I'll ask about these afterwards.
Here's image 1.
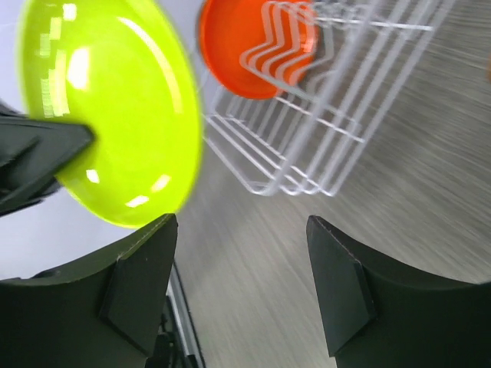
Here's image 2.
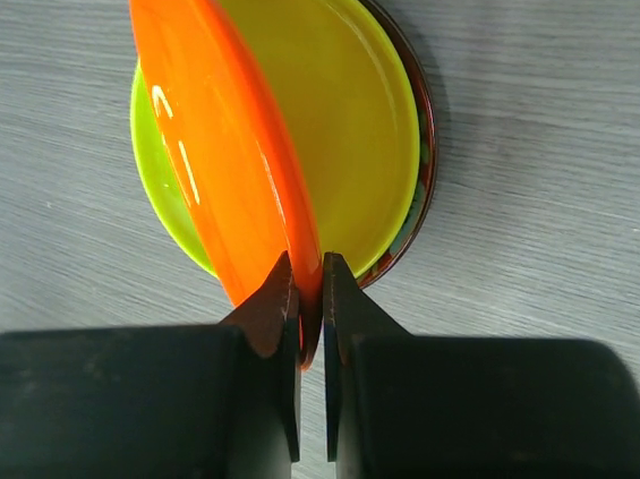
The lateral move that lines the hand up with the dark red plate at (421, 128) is 40 millimetres right.
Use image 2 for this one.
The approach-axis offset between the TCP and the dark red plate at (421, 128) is 50 millimetres.
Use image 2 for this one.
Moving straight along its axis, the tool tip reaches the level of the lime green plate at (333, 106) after 62 millimetres.
